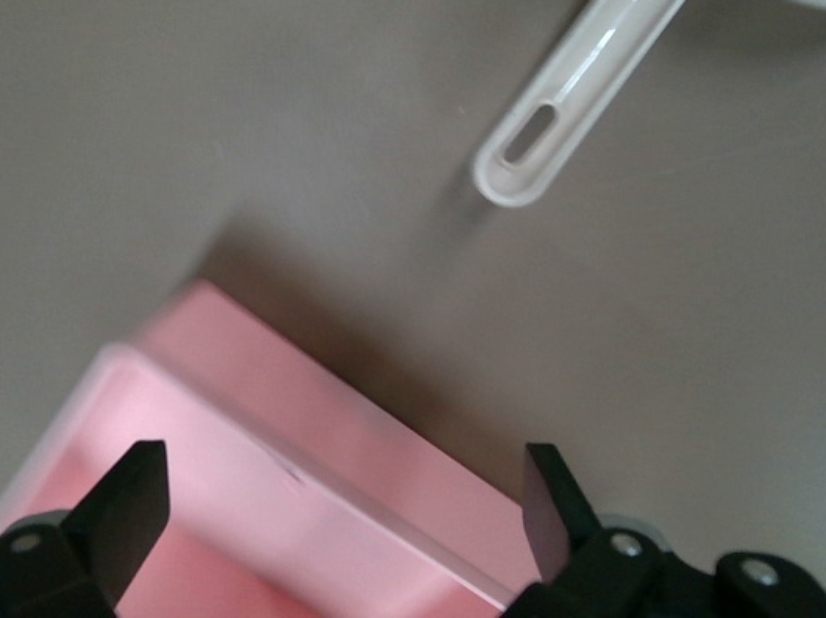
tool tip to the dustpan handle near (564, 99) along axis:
14.0 cm
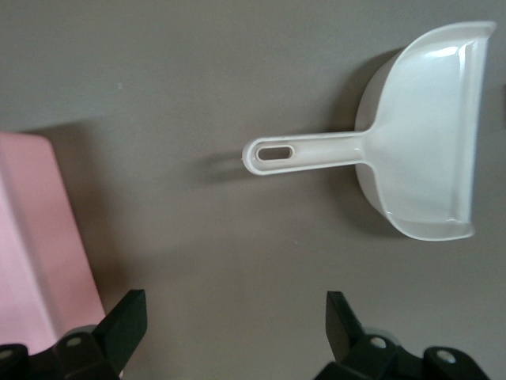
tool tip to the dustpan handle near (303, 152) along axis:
10.9 cm
